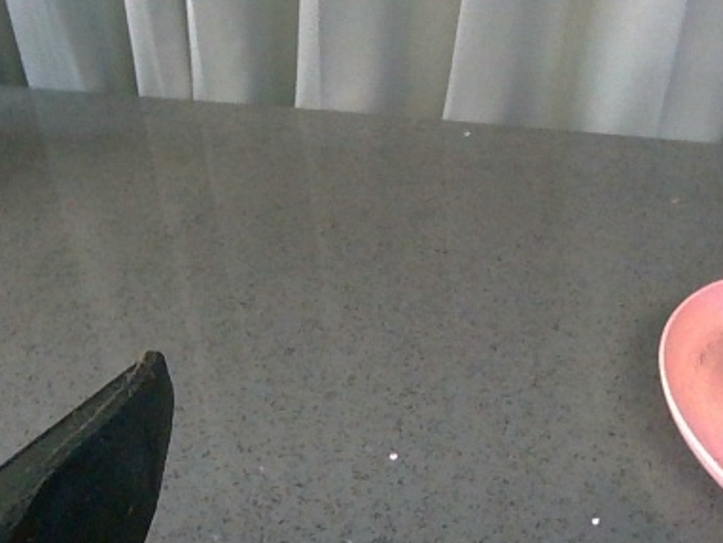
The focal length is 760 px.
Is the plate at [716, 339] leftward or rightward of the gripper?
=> Right, judging by the image.
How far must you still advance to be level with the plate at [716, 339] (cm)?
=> Looks like 29 cm.
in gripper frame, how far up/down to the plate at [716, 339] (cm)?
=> It's 22 cm down in the gripper's frame.
